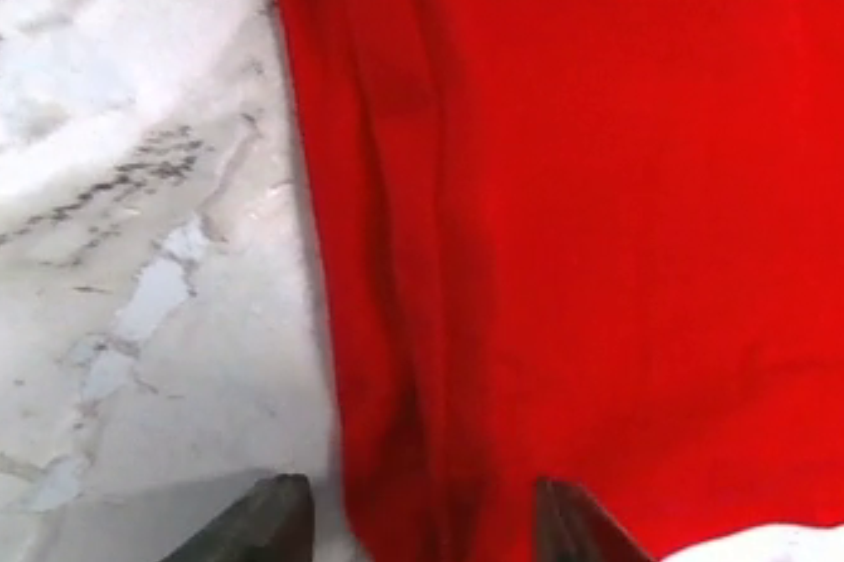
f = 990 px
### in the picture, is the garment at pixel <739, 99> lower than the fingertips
no

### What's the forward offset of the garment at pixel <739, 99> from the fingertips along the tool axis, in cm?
6

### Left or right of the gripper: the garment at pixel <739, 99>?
right

